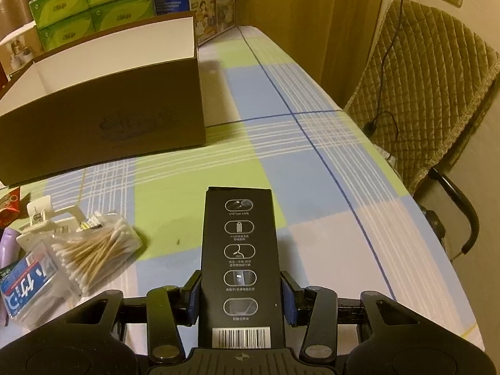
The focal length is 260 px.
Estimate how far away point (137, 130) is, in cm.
27.1
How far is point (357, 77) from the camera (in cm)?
83.6
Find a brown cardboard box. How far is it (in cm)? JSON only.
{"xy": [117, 92], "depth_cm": 22.2}
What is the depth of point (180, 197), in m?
0.267
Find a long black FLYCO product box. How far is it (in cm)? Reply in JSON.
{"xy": [241, 315], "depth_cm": 10.9}
